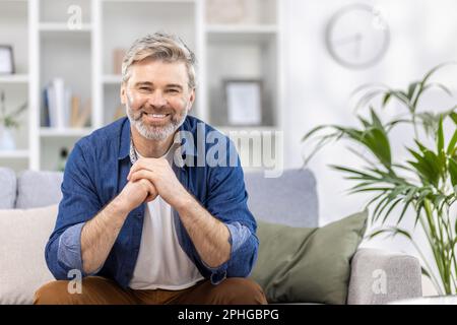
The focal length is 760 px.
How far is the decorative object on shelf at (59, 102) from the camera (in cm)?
388.9
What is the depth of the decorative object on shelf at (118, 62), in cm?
402.3
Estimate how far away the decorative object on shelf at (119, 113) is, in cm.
402.0
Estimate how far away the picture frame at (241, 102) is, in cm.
402.7
